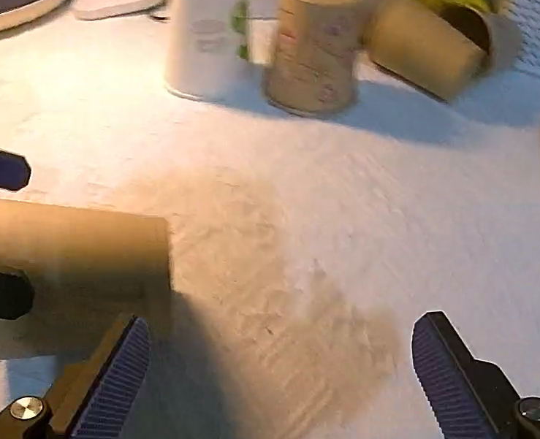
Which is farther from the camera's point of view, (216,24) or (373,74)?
(373,74)

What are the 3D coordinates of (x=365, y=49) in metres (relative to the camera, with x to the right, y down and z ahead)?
(0.079, -0.141, 0.349)

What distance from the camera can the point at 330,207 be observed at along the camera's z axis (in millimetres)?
255

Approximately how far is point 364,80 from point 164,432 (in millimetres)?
296

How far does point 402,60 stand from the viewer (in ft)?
1.075

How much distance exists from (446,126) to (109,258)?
262mm

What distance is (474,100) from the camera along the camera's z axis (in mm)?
344

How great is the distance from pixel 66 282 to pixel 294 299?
108mm

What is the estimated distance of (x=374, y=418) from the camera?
17.5 centimetres

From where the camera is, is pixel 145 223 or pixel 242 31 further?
pixel 242 31

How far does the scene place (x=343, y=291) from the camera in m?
0.218

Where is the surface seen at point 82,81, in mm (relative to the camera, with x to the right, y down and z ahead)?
(-151, -109, 327)

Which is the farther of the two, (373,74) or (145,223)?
(373,74)

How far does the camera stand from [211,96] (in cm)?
32.0

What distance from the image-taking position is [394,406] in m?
0.179

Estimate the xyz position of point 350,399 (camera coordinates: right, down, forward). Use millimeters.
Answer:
(34, 78, 181)

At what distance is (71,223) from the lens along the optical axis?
159 millimetres

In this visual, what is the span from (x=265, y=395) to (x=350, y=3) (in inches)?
9.22

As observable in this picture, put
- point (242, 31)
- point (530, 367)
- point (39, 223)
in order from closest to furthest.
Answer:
point (39, 223) < point (530, 367) < point (242, 31)

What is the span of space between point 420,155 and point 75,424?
0.270 meters

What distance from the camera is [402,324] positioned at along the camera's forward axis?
20.6 centimetres

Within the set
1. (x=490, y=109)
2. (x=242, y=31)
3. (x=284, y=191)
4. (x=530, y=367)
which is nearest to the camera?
(x=530, y=367)

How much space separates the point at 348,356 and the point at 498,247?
4.58 inches
